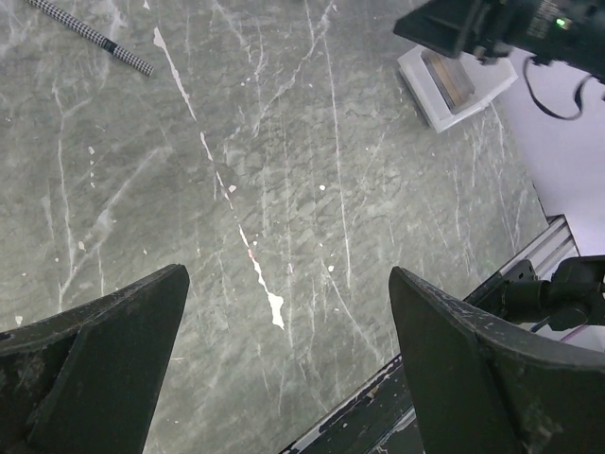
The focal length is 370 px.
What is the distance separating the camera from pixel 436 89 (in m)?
0.521

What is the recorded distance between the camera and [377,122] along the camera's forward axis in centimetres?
50.8

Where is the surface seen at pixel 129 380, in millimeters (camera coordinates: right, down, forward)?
(-49, 42, 103)

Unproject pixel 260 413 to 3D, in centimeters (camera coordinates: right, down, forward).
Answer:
(-3.9, 17.5, 35.0)

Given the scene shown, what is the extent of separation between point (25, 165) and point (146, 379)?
262mm

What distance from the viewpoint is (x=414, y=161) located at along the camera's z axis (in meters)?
0.535

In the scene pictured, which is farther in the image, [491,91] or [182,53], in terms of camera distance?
[491,91]

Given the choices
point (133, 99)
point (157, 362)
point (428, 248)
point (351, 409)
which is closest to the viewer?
point (157, 362)

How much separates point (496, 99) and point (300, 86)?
1.475 ft

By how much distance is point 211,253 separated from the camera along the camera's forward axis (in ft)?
1.160

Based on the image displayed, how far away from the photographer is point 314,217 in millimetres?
424

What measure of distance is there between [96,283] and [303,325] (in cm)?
20.1

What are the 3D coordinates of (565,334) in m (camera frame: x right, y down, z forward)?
(0.478, 0.190, 0.662)

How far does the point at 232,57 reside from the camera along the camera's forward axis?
40.6 cm

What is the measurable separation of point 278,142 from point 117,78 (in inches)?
6.64

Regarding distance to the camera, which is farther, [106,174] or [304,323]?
[304,323]

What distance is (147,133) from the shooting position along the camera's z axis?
343 millimetres

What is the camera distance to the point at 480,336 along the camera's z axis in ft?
0.275

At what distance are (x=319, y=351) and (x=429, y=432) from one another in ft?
0.970

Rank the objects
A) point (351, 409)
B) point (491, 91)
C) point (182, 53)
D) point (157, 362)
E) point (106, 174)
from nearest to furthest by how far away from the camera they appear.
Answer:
1. point (157, 362)
2. point (106, 174)
3. point (182, 53)
4. point (351, 409)
5. point (491, 91)

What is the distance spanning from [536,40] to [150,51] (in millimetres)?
356

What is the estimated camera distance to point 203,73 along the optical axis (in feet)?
1.262
